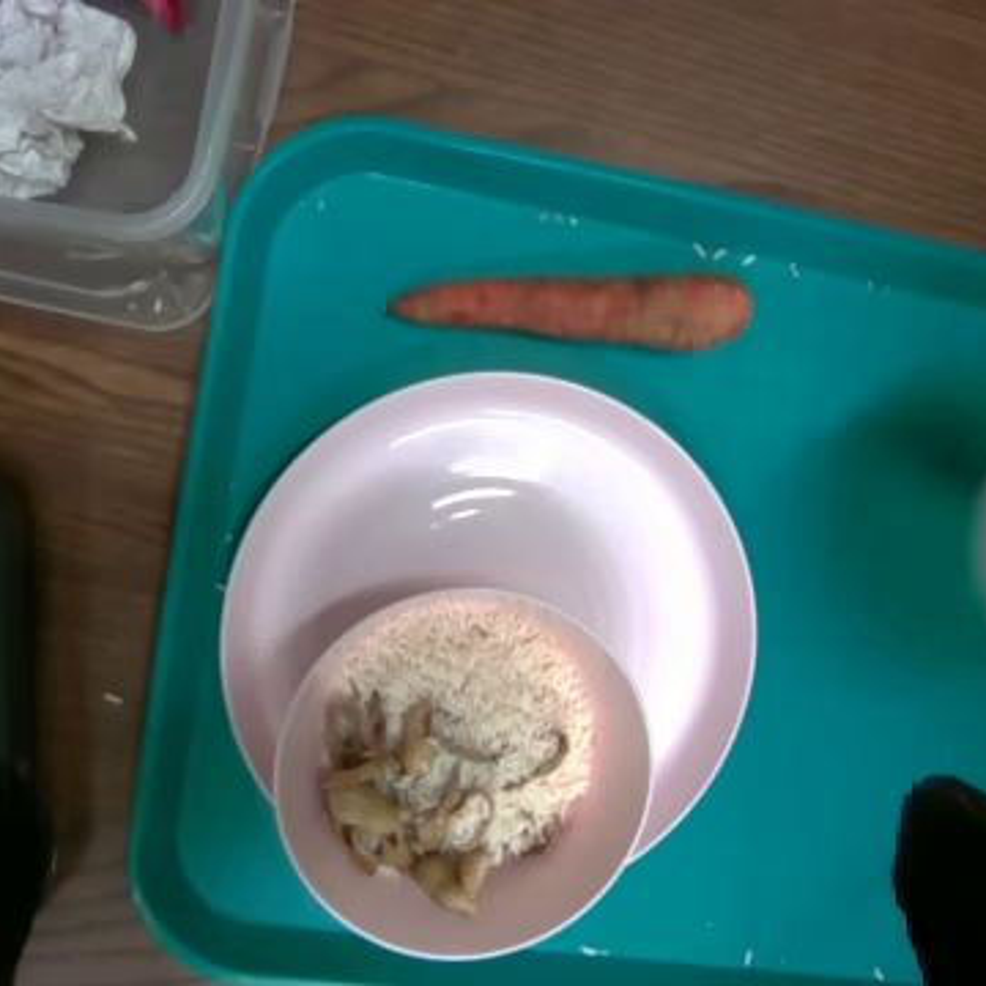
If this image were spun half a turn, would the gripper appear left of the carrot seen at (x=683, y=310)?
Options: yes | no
no
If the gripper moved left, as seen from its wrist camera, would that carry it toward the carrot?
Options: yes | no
no
